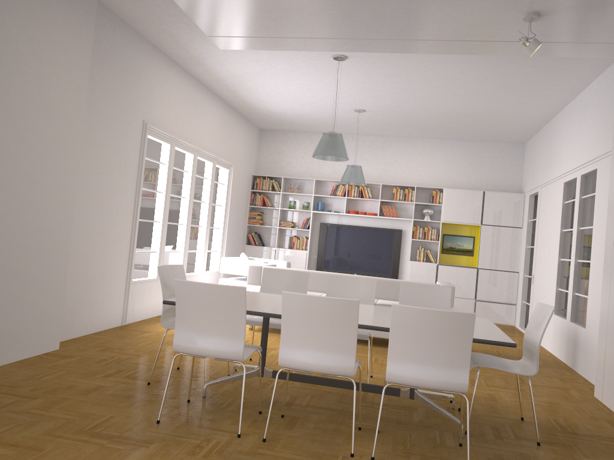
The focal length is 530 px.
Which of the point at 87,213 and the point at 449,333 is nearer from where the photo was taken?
the point at 449,333

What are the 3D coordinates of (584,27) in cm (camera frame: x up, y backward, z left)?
(168, -466, -243)

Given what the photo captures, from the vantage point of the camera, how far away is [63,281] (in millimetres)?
5003

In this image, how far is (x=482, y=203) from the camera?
10090 millimetres

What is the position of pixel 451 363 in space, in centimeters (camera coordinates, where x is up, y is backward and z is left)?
(-83, -307, -84)

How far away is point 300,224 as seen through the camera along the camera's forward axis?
1104 cm

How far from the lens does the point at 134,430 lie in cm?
322

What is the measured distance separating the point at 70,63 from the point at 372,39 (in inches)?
114

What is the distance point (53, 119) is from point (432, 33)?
140 inches

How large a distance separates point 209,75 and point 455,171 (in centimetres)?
534

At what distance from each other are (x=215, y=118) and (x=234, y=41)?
3141 mm

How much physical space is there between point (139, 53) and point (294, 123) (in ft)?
14.7

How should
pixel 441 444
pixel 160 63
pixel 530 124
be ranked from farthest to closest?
1. pixel 530 124
2. pixel 160 63
3. pixel 441 444

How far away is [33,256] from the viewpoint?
4.58m

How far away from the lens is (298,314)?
3.22 m

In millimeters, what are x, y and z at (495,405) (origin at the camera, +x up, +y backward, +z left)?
(-1581, -4505, -1598)

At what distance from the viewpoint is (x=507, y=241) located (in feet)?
32.7

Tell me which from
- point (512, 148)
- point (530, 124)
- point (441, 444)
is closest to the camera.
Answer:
point (441, 444)

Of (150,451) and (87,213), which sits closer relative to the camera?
(150,451)

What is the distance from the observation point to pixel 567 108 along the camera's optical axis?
7.57 metres

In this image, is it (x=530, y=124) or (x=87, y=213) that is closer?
(x=87, y=213)

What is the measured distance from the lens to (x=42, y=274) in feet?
15.5

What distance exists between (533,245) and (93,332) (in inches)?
297
